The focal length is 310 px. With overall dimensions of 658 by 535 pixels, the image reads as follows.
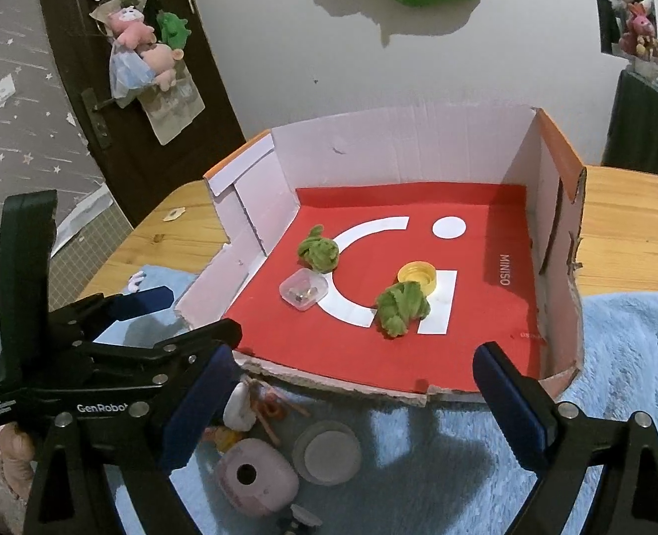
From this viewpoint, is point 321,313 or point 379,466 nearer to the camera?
point 379,466

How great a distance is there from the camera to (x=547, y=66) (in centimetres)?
73.2

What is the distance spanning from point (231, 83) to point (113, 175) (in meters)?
0.80

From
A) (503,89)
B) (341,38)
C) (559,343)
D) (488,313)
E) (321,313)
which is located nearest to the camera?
(559,343)

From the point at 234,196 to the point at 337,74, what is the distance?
1.15 m

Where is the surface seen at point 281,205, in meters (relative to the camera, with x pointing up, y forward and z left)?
(0.071, 0.349, 0.056)

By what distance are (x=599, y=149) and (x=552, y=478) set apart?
1435mm

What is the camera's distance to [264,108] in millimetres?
1408

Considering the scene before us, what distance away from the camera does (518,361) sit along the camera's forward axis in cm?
15.4

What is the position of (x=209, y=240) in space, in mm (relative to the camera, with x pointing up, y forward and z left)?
(37, 410, 169)

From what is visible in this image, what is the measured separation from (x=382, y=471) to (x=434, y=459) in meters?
0.03

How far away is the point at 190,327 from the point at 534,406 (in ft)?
0.72

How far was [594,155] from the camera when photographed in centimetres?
86.2

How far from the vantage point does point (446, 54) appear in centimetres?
89.5

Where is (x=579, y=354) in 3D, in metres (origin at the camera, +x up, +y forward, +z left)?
(-0.042, 0.104, -0.116)

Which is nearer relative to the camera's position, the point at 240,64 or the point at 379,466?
the point at 379,466

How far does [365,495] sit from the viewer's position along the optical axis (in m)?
0.14

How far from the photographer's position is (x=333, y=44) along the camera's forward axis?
103.8cm

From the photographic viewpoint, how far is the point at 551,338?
0.498 feet

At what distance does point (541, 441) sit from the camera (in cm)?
5.4

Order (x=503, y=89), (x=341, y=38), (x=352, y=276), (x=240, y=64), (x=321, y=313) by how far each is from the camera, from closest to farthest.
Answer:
(x=321, y=313), (x=352, y=276), (x=503, y=89), (x=341, y=38), (x=240, y=64)

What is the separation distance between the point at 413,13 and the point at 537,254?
112.2cm

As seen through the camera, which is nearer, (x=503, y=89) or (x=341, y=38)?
(x=503, y=89)
